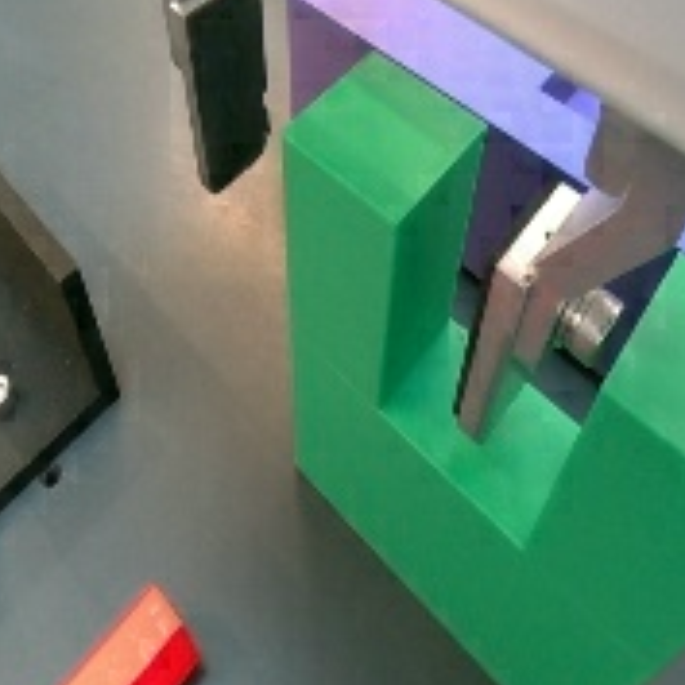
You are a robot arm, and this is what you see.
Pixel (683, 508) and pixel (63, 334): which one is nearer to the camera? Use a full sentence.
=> Comparing how far pixel (683, 508) and pixel (63, 334) are from the camera, the nearer is pixel (683, 508).
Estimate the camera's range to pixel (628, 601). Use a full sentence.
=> From where the picture was taken, pixel (628, 601) is about 113 millimeters away.
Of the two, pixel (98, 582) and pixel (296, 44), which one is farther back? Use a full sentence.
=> Between pixel (296, 44) and pixel (98, 582), the one that lies farther from the camera is pixel (296, 44).
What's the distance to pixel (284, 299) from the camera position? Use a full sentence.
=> Pixel (284, 299) lies at roughly 233 millimeters from the camera.
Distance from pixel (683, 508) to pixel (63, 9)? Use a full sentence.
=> From pixel (63, 9) to pixel (683, 508) it is 348 millimeters.
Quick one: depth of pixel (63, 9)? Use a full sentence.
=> Pixel (63, 9) is at a depth of 329 millimeters.
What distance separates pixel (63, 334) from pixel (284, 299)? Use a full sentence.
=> distance from pixel (63, 334) to pixel (284, 299) is roughly 80 millimeters
